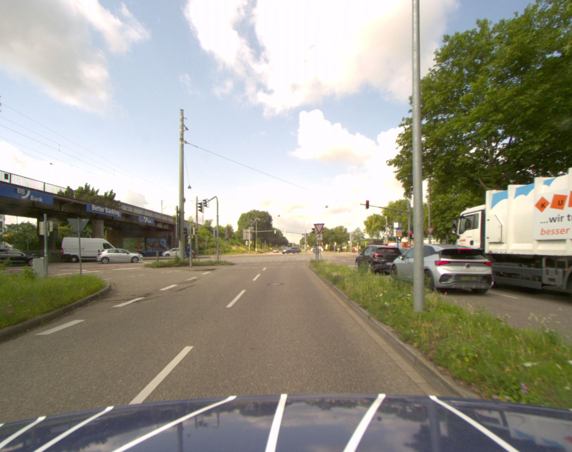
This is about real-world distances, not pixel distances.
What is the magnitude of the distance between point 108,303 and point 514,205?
13398 mm

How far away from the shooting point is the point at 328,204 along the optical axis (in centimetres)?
4503

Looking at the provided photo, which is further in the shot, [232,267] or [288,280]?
[232,267]

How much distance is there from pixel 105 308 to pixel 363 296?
7.34 metres

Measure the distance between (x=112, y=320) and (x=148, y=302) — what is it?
7.40 feet

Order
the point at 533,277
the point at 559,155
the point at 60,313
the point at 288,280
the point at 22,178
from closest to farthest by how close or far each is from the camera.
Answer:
the point at 533,277 → the point at 60,313 → the point at 288,280 → the point at 559,155 → the point at 22,178

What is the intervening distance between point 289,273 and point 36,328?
12622 millimetres

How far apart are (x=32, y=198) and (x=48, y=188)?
8.21 feet

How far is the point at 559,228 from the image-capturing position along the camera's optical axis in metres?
7.39

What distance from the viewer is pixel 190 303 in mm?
8707

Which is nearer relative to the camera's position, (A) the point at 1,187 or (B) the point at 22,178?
(A) the point at 1,187

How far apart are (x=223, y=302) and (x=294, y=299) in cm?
221

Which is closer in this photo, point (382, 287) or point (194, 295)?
point (382, 287)

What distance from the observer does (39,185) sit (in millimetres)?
25879

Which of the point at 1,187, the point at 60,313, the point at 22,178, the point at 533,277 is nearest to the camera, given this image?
the point at 533,277

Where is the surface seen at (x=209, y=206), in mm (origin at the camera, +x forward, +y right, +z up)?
(30231, -7909, 1933)

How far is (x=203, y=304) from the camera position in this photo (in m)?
8.53

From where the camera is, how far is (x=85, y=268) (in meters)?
23.0

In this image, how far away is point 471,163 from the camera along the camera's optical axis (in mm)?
21531

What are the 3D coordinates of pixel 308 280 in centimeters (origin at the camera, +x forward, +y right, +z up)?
(1370, 107, -264)

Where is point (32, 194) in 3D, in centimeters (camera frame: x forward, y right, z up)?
(2492, -2163, 260)

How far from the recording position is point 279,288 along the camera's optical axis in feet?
36.4

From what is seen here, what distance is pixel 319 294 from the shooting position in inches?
388
